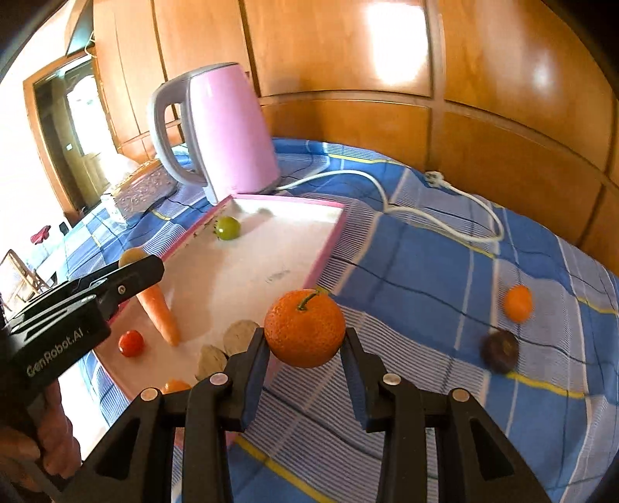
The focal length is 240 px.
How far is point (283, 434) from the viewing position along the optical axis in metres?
0.14

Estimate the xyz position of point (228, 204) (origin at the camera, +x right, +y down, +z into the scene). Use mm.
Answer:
(-116, -99, 340)

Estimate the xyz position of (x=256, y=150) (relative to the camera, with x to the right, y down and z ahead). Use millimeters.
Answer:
(-74, -182, 326)

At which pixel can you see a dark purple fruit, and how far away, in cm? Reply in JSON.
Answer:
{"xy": [500, 351], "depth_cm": 14.1}

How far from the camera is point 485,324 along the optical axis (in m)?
0.18

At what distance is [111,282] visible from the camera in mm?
91

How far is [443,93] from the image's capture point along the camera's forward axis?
25.5 centimetres

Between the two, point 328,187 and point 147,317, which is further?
point 328,187

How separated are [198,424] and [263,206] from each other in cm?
30.7

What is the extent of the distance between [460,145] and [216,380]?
0.45m

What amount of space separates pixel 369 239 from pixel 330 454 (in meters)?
0.23

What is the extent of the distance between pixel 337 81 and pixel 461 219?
0.32 metres

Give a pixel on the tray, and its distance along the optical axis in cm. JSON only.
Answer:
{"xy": [325, 248], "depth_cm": 23.0}

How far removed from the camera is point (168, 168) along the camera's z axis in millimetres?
281

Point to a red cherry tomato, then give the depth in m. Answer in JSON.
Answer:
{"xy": [130, 343], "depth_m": 0.178}

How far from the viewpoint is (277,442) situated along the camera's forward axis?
0.443ft

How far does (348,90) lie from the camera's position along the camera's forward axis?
338 mm

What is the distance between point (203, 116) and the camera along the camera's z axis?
26.3 cm

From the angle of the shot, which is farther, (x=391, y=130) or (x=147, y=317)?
(x=391, y=130)
